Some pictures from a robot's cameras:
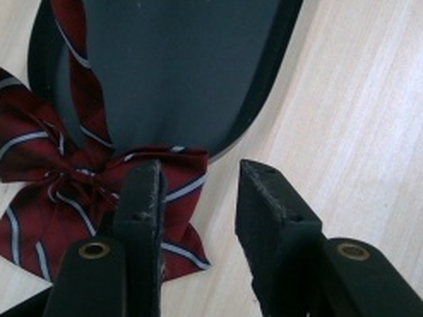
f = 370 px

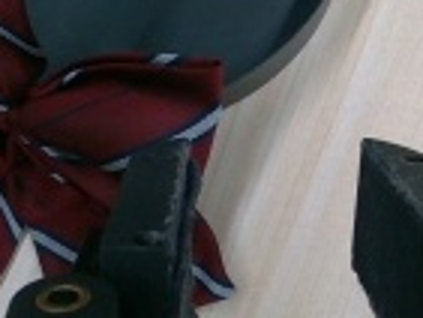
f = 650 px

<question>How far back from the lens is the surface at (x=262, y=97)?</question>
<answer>Somewhere near 22.5 centimeters.</answer>
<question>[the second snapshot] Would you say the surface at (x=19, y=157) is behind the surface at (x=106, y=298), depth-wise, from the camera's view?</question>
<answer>yep</answer>
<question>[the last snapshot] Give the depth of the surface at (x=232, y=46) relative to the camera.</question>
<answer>I'd estimate 22.5 centimeters.</answer>
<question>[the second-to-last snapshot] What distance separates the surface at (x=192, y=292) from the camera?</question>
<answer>About 23.3 centimeters.</answer>
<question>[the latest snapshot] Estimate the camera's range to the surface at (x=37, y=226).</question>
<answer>It's roughly 22.1 centimeters from the lens.</answer>
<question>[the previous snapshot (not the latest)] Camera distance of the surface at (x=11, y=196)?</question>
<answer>That's 23.9 centimeters.</answer>
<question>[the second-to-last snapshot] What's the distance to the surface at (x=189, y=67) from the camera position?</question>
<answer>25.1 centimeters or so.</answer>
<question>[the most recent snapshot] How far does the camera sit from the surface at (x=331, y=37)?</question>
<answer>Close to 22.5 centimeters.</answer>
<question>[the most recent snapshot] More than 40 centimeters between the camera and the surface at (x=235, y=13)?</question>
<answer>nope</answer>
